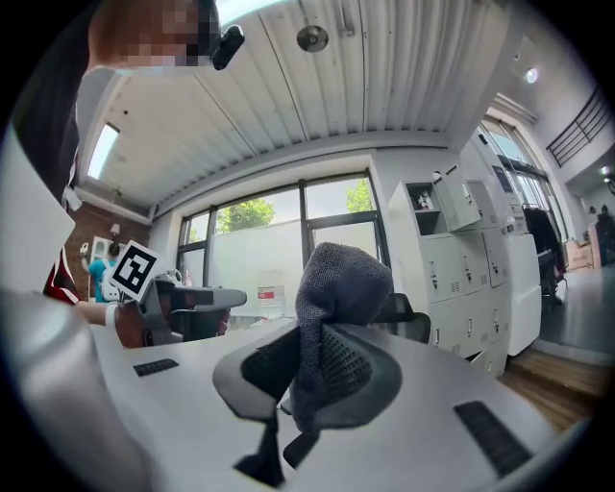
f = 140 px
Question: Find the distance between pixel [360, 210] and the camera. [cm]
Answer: Around 189.8 cm.

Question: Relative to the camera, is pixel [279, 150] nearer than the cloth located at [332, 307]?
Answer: No

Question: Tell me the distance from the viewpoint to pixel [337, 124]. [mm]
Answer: Looks like 1550 mm.

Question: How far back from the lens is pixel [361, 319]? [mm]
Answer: 98 mm.

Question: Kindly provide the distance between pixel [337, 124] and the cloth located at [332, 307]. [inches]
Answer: Approximately 86.9 in.

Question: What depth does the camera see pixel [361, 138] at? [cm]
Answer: 160.5 cm from the camera.

